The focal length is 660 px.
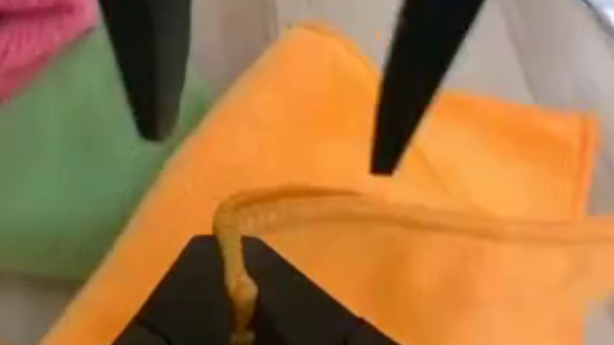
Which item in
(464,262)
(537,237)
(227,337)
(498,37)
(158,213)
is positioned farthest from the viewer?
(498,37)

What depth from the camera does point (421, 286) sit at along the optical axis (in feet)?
0.68

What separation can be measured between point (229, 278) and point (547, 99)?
246 millimetres

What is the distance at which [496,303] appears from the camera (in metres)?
0.23

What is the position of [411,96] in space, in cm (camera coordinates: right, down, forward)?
(1.6, -1.2, 11.2)

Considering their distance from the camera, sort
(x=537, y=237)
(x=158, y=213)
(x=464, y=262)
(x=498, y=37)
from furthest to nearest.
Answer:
(x=498, y=37) > (x=537, y=237) > (x=464, y=262) > (x=158, y=213)

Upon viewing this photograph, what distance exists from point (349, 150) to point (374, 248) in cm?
4.6

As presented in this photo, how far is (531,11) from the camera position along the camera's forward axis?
329mm

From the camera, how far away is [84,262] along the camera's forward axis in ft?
0.63

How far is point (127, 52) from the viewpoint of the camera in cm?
10.8

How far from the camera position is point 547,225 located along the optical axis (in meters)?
0.25

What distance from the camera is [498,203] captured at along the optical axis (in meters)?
0.26

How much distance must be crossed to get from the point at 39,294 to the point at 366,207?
103 millimetres

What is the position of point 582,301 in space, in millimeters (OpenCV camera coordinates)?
(93, 44, 254)

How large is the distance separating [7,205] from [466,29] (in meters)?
0.13

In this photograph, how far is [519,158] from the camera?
0.890 feet

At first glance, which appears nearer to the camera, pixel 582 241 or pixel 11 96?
pixel 11 96

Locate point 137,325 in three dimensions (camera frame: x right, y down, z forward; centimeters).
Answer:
(-1.9, 1.7, 7.2)

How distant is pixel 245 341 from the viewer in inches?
3.38

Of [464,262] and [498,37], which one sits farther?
[498,37]

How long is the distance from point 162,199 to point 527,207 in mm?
142

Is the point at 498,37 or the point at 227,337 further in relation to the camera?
the point at 498,37

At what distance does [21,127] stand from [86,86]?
29 millimetres
